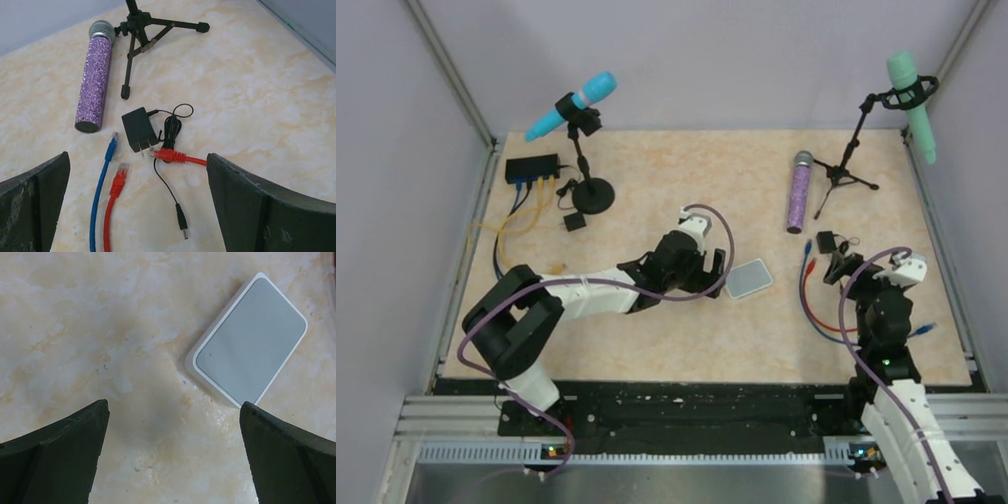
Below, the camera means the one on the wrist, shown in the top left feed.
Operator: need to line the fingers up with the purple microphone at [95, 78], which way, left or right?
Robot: Left
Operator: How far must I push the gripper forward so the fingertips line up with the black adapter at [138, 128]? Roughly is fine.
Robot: 107mm
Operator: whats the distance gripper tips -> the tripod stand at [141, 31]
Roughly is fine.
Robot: 278mm
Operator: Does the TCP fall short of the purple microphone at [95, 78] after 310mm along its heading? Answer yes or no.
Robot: No
